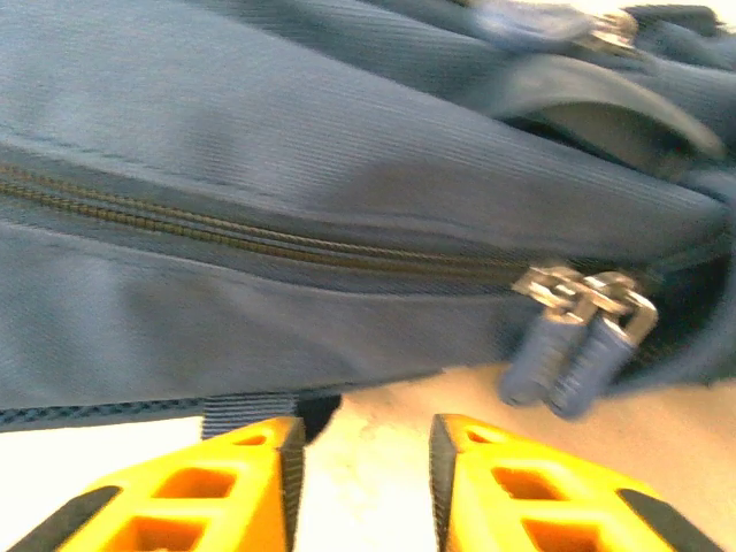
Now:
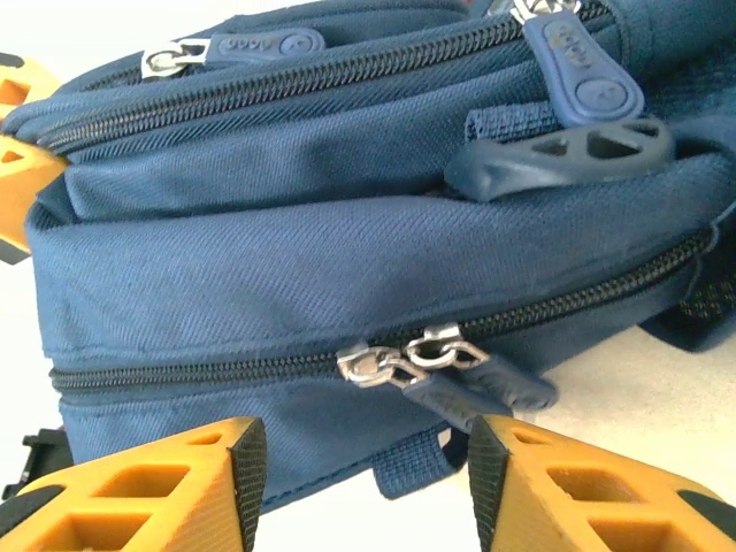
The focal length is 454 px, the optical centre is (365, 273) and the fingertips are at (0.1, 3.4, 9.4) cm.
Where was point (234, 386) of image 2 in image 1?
[92, 233]
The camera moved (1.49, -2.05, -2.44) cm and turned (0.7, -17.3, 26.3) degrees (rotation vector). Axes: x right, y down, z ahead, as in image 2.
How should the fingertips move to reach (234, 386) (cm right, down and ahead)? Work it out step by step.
In image 1: (92, 233)
Lens distortion: small
Corrected for the turn = (92, 233) rotated by (-0.7, 17.3, -26.3) degrees = (260, 324)
Parallax in y = 324 - 386 = -62 px
Pixels from centre = 324 - 273 = 51 px
Depth = (focal length * move down - pixels from centre * move ahead) / parallax = (454 * (-2.05) - 51 * (-2.44)) / (-62) = (-930.7 - (-124.44)) / (-62) = -806.26 / (-62) = 13.0 cm
Right of the camera = (x - centre x) * depth / focal length = (234 - 365) * 13.0 / 454 = -3.8 cm
Down from the camera = (y - centre y) * depth / focal length = (386 - 273) * 13.0 / 454 = 3.2 cm
From the fingertips = (right, down, depth) - fingertips = (-3.8, 3.2, 13.0) - (0.1, 3.4, 9.4) = (-3.9, -0.2, 3.6) cm
Between the fingers? no
